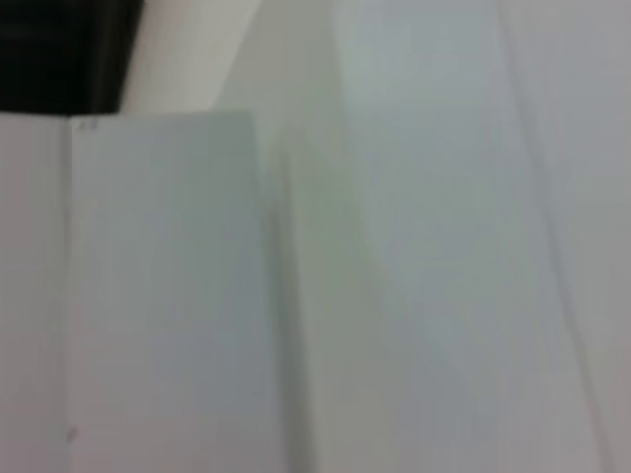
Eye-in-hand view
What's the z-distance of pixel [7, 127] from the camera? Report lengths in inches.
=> 58.2 in
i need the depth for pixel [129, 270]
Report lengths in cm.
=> 140.0 cm
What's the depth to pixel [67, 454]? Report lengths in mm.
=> 1327 mm
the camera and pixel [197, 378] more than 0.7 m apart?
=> yes
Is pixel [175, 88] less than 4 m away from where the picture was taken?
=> yes
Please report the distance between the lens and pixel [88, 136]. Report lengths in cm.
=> 147.9 cm
